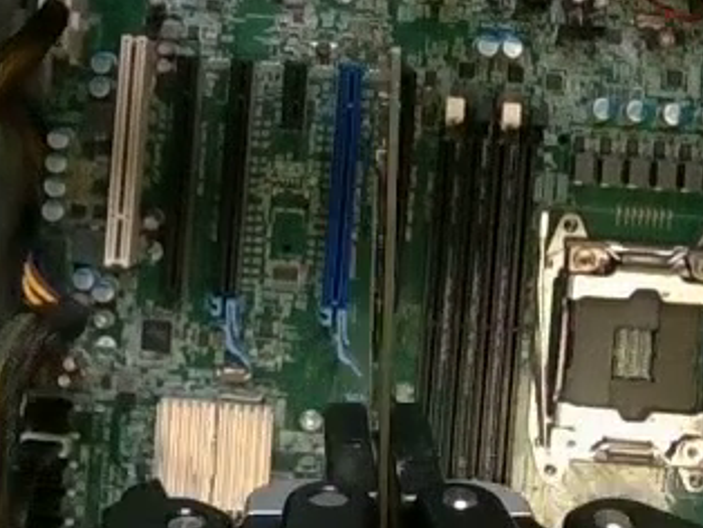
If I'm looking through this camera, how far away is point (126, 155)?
318 mm
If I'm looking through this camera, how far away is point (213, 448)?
339 mm
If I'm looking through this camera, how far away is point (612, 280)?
338 mm
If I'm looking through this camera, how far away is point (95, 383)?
340 mm
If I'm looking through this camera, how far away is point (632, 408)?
344 mm
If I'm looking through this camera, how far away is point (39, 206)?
332 mm
